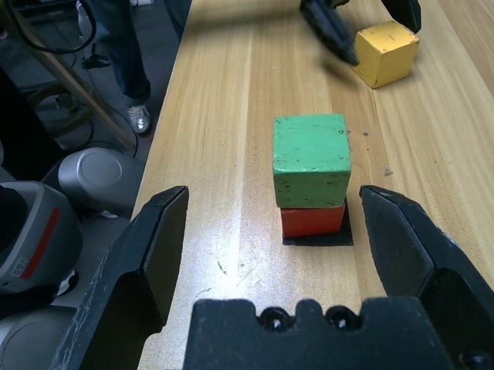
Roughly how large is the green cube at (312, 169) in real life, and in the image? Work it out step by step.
Actual size ≈ 5.1 cm
Endpoints: (312, 116), (312, 207)
Size in pixels = 207 − 116 = 91 px
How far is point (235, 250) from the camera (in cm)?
21.3
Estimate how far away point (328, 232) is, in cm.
20.7
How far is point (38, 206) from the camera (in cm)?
35.2
